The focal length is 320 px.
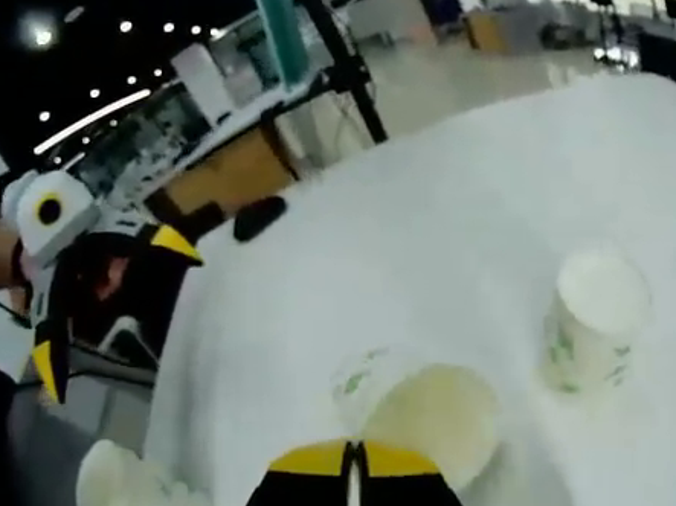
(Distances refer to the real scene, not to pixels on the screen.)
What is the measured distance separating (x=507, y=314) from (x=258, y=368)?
0.23 metres

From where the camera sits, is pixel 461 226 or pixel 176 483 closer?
pixel 176 483

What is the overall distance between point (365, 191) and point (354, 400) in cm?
35.2

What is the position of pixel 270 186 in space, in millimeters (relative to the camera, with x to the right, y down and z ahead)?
(-416, -420, 1969)

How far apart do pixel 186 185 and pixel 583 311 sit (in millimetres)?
2078

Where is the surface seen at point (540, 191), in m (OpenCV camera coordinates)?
(0.218, -0.075, 0.300)

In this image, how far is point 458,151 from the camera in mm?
430

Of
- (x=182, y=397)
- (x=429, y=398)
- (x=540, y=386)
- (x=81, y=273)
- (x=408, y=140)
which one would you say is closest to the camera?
(x=429, y=398)

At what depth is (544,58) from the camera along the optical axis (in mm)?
3258

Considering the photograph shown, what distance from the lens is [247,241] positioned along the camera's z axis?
1.616 feet

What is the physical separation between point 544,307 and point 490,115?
41.8cm

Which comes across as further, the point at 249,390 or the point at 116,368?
the point at 116,368

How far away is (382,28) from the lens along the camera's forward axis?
14.978ft

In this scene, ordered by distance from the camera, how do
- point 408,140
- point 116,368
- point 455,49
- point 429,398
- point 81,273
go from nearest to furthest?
point 429,398 < point 81,273 < point 116,368 < point 408,140 < point 455,49

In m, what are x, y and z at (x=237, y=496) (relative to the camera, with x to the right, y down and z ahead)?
(-0.083, 0.187, 0.192)

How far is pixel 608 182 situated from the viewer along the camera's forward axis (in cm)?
26.6

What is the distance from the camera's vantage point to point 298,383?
0.26 metres

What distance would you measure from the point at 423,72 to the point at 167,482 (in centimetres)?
501.0

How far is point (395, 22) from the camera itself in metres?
4.48

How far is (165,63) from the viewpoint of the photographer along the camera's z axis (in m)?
4.85

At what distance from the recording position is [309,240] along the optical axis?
0.41 meters

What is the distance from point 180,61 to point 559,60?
6297mm

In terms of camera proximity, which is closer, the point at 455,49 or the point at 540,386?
the point at 540,386
